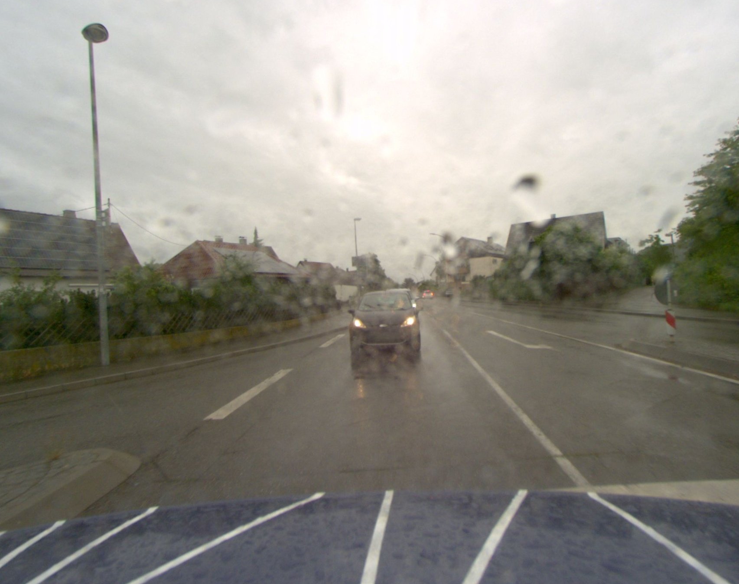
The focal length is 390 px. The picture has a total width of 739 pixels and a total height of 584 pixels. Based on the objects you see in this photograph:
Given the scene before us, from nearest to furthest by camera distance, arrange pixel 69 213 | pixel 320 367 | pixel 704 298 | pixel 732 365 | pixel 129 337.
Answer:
pixel 732 365
pixel 320 367
pixel 129 337
pixel 704 298
pixel 69 213

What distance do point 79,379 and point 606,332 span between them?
555 inches

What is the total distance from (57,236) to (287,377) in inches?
1227

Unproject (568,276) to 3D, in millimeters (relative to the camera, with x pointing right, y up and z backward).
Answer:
(13836, 1069, -26409)

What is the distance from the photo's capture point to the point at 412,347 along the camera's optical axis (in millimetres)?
9033

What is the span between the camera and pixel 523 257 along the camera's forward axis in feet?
102

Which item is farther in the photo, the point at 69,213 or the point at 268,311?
the point at 69,213

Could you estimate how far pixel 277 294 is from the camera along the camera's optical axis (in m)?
15.6

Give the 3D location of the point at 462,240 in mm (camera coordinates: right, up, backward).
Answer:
(18438, 9894, -75713)

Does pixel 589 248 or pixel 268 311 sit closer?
pixel 268 311

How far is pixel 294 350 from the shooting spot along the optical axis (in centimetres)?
1134

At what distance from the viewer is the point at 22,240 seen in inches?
1106

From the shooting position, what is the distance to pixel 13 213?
95.4ft

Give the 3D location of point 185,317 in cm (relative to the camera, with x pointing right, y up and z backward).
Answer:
(-534, -73, -1188)

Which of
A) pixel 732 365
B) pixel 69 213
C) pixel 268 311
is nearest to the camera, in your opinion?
pixel 732 365

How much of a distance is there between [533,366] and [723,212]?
16.8 meters

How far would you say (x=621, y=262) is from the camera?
26.6 meters

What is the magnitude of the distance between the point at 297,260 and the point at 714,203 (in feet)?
227

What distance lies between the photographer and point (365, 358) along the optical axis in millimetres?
8964

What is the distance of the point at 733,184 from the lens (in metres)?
15.1

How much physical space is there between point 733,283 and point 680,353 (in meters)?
11.3

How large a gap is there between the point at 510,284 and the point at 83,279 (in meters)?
33.0

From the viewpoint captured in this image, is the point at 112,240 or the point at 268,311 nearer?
the point at 268,311
